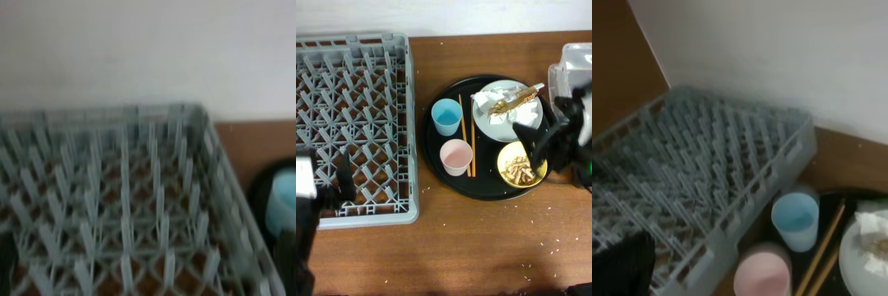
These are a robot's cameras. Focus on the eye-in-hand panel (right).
Relative to the jaws, the side-to-side position of the blue cup seen at (x=795, y=221) is 0.023 m to the right.
Depth-wise, along the approach, the blue cup seen at (x=795, y=221) lies in front of the fingers by 0.283 m.
